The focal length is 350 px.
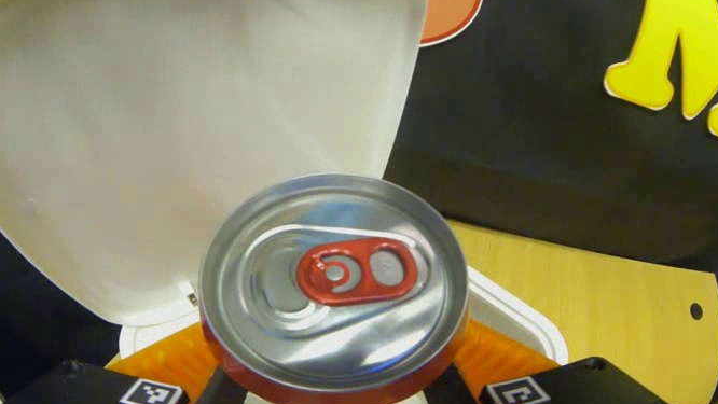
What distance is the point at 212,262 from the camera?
0.090m

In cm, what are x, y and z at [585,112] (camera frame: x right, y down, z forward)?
(29.4, -12.0, 36.0)

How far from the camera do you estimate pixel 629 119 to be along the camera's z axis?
13.47 inches

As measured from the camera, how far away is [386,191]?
105 mm

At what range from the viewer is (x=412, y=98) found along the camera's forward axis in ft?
1.384

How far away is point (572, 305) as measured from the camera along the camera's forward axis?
0.456 m

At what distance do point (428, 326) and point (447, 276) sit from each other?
0.057ft

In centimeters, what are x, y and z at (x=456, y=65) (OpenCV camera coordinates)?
(12.0, -18.4, 37.3)

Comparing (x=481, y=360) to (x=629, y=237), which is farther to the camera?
(x=629, y=237)

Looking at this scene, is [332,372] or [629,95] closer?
[332,372]

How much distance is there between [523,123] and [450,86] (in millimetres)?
111

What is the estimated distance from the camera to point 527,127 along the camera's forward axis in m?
0.403

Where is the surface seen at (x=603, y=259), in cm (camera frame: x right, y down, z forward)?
(44.6, 13.3, 51.2)

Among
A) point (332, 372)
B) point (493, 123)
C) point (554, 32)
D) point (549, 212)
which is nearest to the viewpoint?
point (332, 372)

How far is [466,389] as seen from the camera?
8.7cm

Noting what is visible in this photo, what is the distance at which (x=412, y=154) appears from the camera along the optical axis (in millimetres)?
483

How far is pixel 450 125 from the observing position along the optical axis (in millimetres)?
434

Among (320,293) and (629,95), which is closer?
(320,293)

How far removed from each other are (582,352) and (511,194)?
0.309 m

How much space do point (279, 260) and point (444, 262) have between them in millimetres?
47

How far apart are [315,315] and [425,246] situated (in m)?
0.038

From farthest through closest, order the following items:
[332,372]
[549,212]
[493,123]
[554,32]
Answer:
[549,212], [493,123], [554,32], [332,372]

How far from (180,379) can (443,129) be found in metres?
0.431
